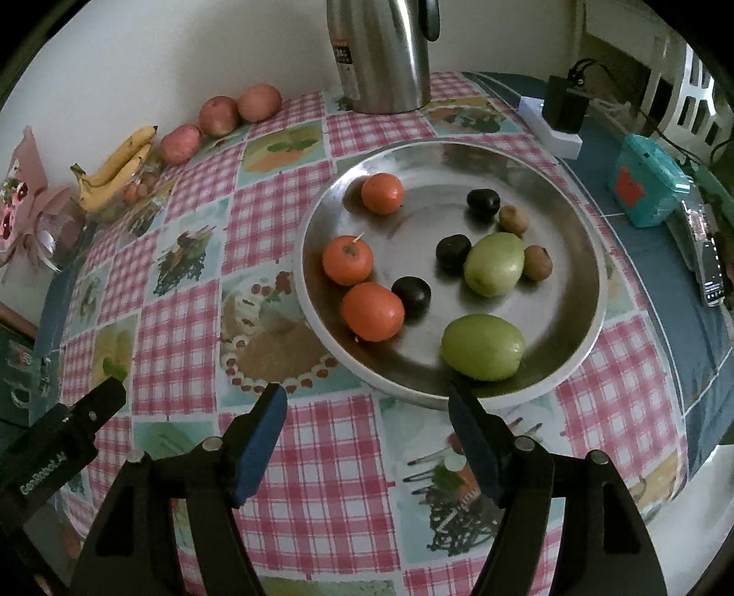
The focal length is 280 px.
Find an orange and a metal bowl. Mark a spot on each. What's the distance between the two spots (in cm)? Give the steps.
Orange: at (373, 311), depth ≈ 16.3 cm
Metal bowl: at (559, 313), depth ≈ 16.8 cm
Difference in the image plane ≈ 13.5 cm
Depth difference = 16.8 − 16.3 = 0.5 cm
Straight-line distance = √(difference in the image plane² + depth difference²) = √(13.5² + 0.5²) = 13.5 cm
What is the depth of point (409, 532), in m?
0.13
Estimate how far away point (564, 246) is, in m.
0.18
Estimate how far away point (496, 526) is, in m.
0.12
